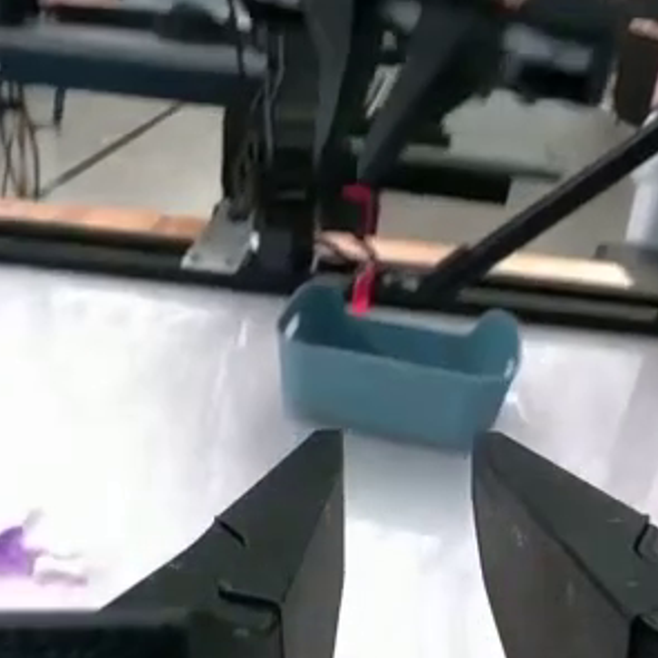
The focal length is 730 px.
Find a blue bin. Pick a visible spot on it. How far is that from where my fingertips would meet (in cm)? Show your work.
Where the fingertips would meet: at (412, 463), depth ≈ 11.0 cm
Blue bin: at (402, 366), depth ≈ 42.6 cm
Ahead = object depth − fingertip depth = 42.6 − 11.0 = 31.6 cm
Right of the fingertips ≈ 2.3 cm
Down from the fingertips ≈ -0.1 cm
Total distance = √(ahead² + right² + down²) = √(31.6² + 2.3² + (-0.1)²) = 31.7 cm
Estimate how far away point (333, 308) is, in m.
0.523
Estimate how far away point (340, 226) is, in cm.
65.3
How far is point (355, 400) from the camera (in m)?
0.447
